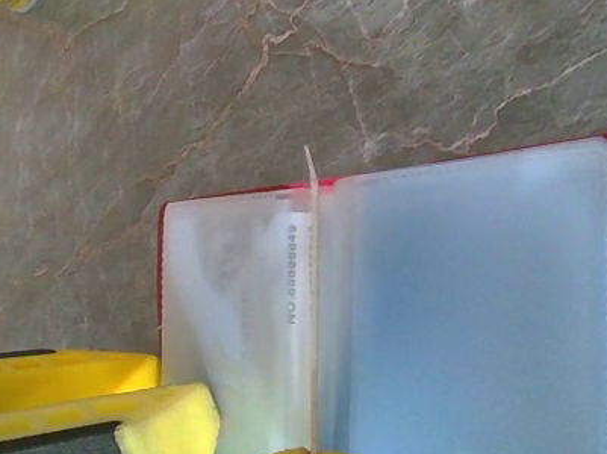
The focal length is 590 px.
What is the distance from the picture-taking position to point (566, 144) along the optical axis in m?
0.103

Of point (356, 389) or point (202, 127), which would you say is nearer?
point (356, 389)

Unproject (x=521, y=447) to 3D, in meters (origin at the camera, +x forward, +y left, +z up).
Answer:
(0.100, -0.038, -0.038)

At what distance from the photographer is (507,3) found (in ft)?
0.405

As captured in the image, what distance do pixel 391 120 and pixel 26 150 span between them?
8.91 inches

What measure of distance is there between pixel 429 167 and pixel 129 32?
0.164 meters

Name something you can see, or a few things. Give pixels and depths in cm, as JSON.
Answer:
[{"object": "credit card", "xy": [314, 295], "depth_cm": 13.7}]

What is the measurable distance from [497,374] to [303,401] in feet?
0.159

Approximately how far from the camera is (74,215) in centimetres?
25.5

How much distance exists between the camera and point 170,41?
0.216 m

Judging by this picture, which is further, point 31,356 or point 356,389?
point 31,356

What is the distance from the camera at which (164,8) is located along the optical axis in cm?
22.2

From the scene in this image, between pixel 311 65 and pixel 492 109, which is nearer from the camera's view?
pixel 492 109

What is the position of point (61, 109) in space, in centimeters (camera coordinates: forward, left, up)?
(27.6, 11.1, 5.3)

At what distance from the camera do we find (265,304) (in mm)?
150

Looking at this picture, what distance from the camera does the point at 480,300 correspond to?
0.355 feet

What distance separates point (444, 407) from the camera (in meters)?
0.111
